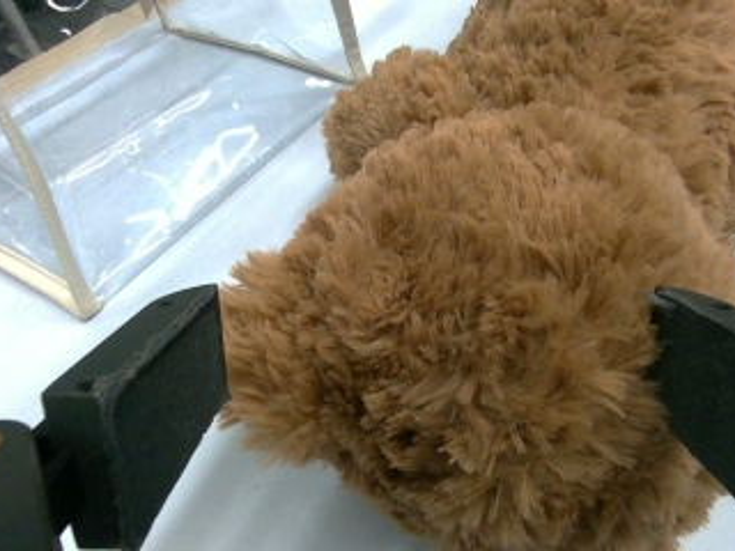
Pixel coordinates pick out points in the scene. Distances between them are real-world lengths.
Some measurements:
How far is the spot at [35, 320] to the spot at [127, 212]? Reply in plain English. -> They're about 77 millimetres apart.
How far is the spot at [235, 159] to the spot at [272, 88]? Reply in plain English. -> They're about 82 millimetres apart.
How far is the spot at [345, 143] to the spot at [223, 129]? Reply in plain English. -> They're about 155 millimetres apart.
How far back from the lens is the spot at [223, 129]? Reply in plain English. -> 336 millimetres or so.
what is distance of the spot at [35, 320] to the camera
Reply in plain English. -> Roughly 248 millimetres from the viewpoint.
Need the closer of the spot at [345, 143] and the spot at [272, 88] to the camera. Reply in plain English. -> the spot at [345, 143]
